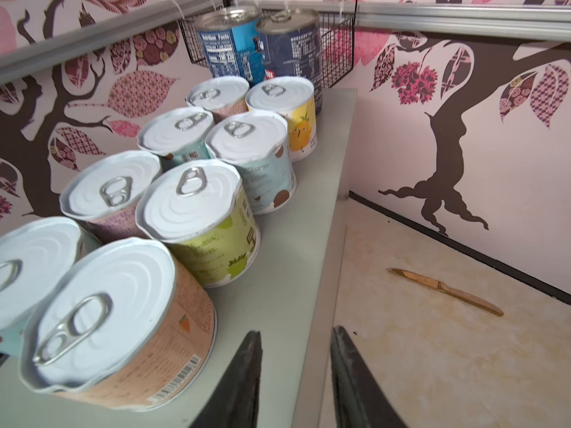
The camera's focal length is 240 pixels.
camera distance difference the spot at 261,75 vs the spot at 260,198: 4 inches
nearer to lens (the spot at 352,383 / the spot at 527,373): the spot at 352,383
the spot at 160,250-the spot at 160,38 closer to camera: the spot at 160,250
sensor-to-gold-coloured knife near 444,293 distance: 20 inches
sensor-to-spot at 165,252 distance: 6 inches
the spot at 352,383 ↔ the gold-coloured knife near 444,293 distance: 22 inches
